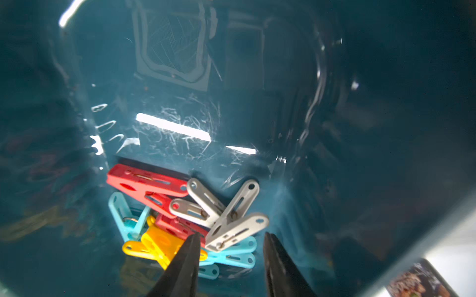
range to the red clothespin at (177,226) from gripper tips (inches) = 2.5
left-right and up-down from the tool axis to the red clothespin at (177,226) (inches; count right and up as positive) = [-1.8, -1.1]
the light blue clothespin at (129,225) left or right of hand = left
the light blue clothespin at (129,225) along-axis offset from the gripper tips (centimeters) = 3.6
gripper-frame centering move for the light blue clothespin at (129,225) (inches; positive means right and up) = [-3.5, -1.2]
